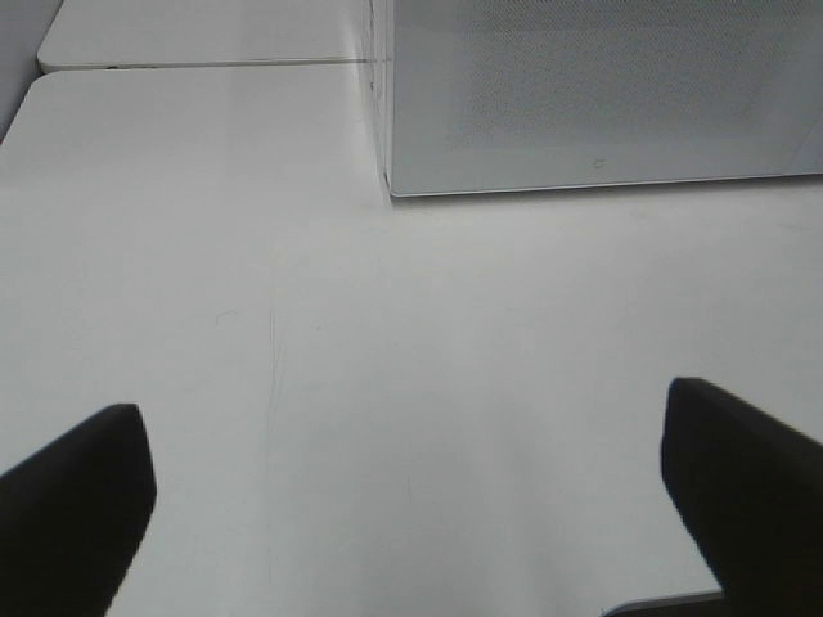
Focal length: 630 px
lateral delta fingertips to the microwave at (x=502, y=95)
Maybe 0.073 metres right.
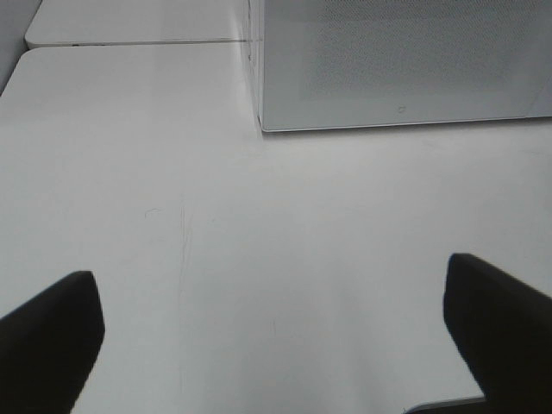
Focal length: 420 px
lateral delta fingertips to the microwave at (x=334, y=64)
Maybe 0.072 metres right.
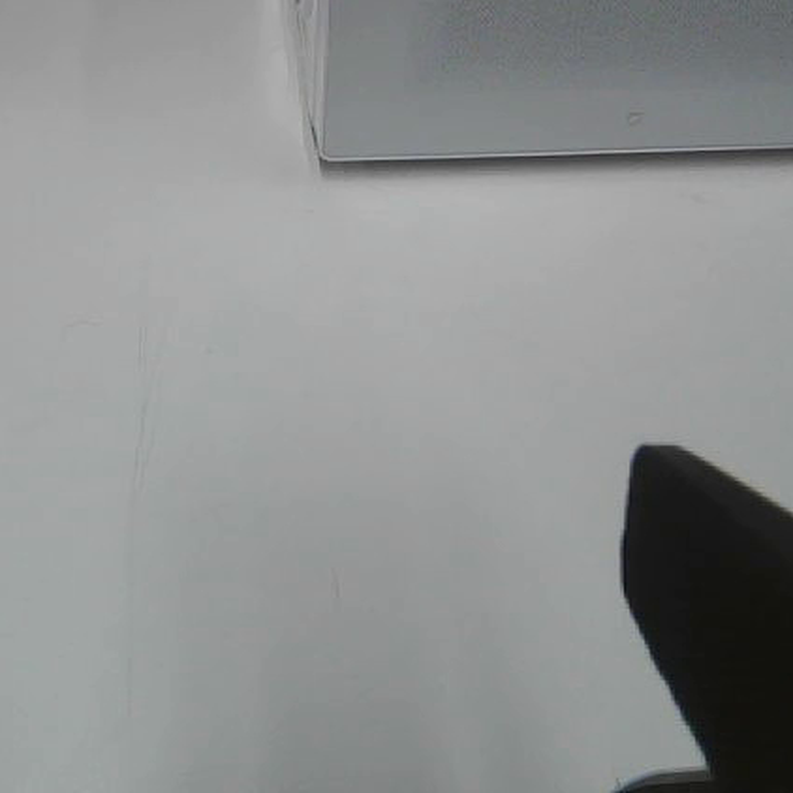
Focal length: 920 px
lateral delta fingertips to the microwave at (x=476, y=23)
Maybe 0.095 metres right.
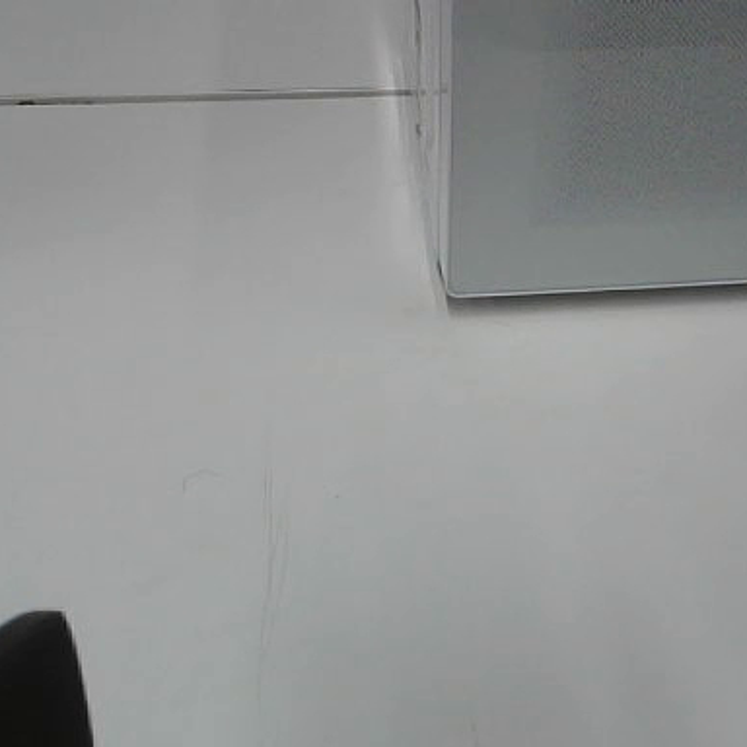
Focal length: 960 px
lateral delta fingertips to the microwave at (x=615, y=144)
Maybe 0.075 metres right.
